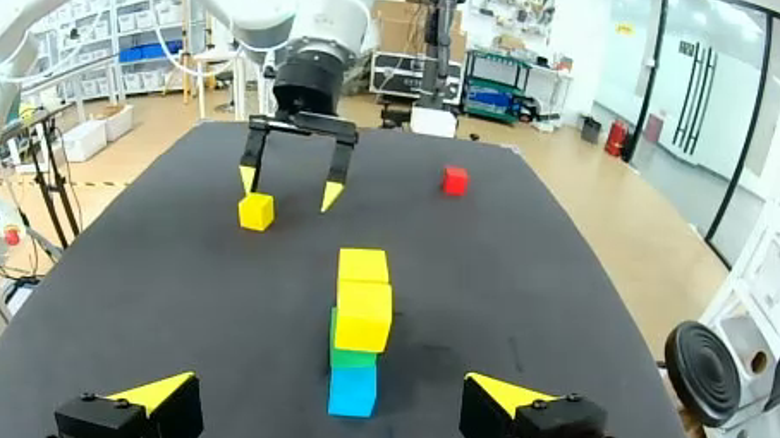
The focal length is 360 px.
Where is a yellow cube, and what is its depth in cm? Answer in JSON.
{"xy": [365, 308], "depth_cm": 20.2}
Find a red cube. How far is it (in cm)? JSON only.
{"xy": [454, 174], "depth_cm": 49.5}
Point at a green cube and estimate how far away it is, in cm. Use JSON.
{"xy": [339, 358], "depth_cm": 23.4}
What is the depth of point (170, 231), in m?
0.397
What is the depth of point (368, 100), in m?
3.758
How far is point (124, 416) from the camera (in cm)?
6.2
